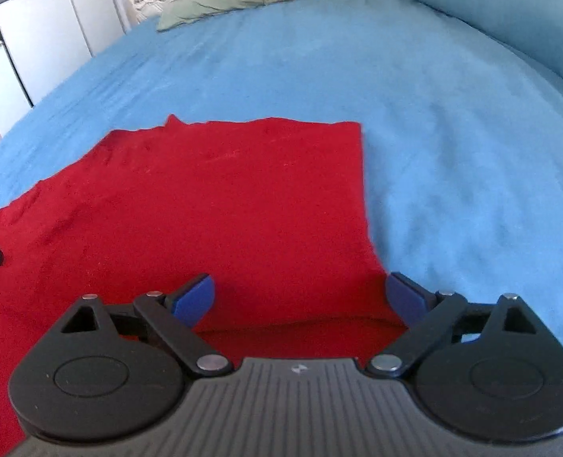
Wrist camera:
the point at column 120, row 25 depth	1162 millimetres
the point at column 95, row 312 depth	74 millimetres
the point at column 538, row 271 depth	115 millimetres
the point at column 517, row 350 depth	49 millimetres
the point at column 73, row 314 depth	73 millimetres
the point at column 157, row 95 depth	309 millimetres
